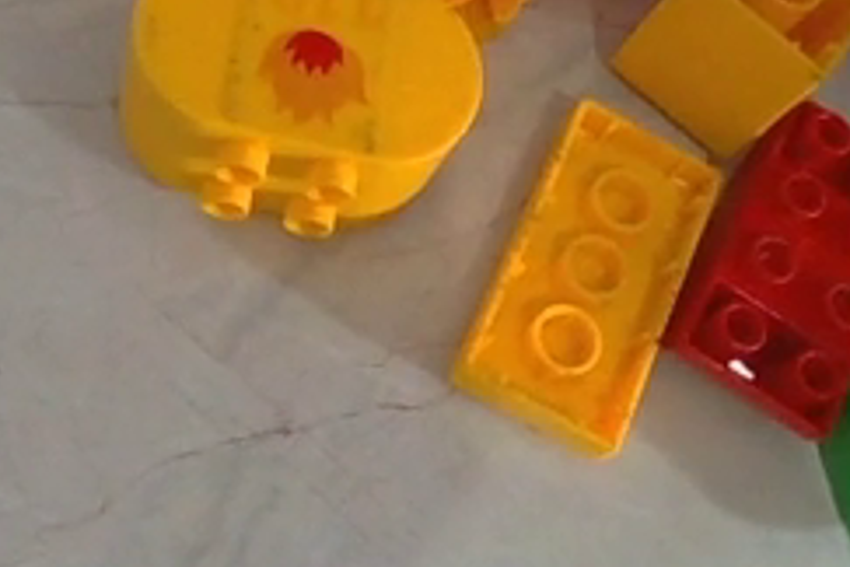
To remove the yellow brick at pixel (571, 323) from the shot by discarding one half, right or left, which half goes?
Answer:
right
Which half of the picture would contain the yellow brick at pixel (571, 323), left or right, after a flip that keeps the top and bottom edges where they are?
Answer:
left
